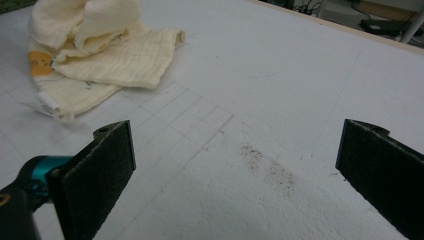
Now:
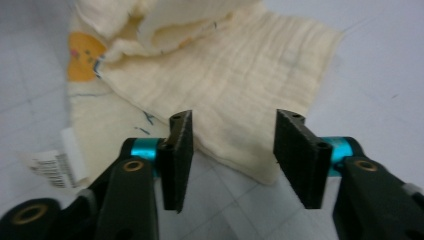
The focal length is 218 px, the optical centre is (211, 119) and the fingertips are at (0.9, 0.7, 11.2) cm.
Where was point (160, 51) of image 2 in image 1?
[89, 52]
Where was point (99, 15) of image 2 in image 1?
[49, 38]
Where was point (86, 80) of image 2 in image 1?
[45, 74]
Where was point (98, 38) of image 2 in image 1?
[48, 53]
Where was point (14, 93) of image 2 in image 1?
out of view
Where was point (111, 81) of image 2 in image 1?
[62, 69]
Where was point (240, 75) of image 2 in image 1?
[136, 56]
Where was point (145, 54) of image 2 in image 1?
[80, 55]
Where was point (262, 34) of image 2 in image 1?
[146, 37]
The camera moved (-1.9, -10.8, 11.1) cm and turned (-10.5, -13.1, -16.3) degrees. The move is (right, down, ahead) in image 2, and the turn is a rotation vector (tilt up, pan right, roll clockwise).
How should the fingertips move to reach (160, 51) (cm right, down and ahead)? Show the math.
In image 1: (89, 52)
Lens distortion: small
Corrected for the turn = (89, 52) rotated by (10.5, 13.1, 16.3) degrees = (168, -12)
Parallax in y = -12 - 51 = -63 px
Pixels from centre = -12 - 119 = -131 px
Depth = (focal length * move down - pixels from centre * move ahead) / parallax = (218 * (-10.8) - (-131) * 11.1) / (-63) = (-2354.4 - (-1454.1)) / (-63) = -900.3 / (-63) = 14.3 cm
Right of the camera = (x - centre x) * depth / focal length = (160 - 211) * 14.3 / 218 = -3.3 cm
Down from the camera = (y - centre y) * depth / focal length = (51 - 119) * 14.3 / 218 = -4.5 cm
From the fingertips = (right, down, depth) - fingertips = (-3.3, -4.5, 14.3) - (0.9, 0.7, 11.2) = (-4.2, -5.2, 3.1) cm
Would the fingertips close on that exact spot? no
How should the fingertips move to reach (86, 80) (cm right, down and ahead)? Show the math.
In image 1: (45, 74)
Lens distortion: small
Corrected for the turn = (45, 74) rotated by (10.5, 13.1, 16.3) degrees = (127, 3)
Parallax in y = 3 - 80 = -77 px
Pixels from centre = 3 - 119 = -116 px
Depth = (focal length * move down - pixels from centre * move ahead) / parallax = (218 * (-10.8) - (-116) * 11.1) / (-77) = (-2354.4 - (-1287.6)) / (-77) = -1066.8 / (-77) = 13.9 cm
Right of the camera = (x - centre x) * depth / focal length = (86 - 211) * 13.9 / 218 = -8.0 cm
Down from the camera = (y - centre y) * depth / focal length = (80 - 119) * 13.9 / 218 = -2.5 cm
From the fingertips = (right, down, depth) - fingertips = (-8.0, -2.5, 13.9) - (0.9, 0.7, 11.2) = (-8.9, -3.2, 2.7) cm
Would the fingertips close on that exact spot? no
